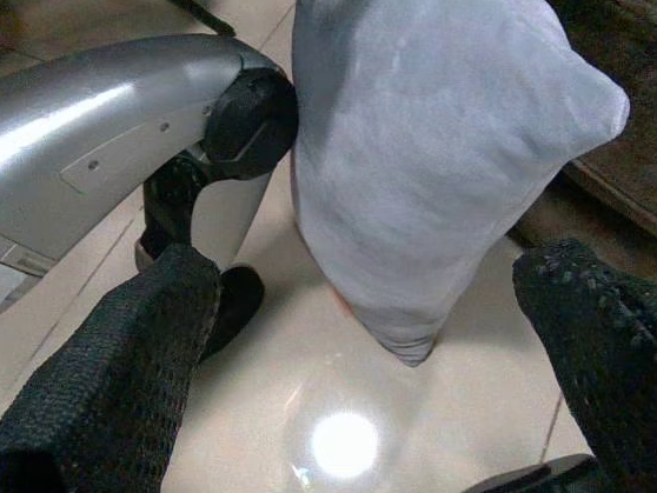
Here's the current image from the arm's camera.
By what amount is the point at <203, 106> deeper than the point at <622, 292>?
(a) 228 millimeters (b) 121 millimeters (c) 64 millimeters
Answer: (a)
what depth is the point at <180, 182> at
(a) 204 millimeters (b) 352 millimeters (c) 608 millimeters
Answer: (b)
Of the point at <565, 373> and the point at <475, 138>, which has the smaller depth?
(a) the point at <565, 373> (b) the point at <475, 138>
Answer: (a)
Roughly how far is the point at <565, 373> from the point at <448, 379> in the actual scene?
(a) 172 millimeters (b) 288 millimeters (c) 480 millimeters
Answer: (c)
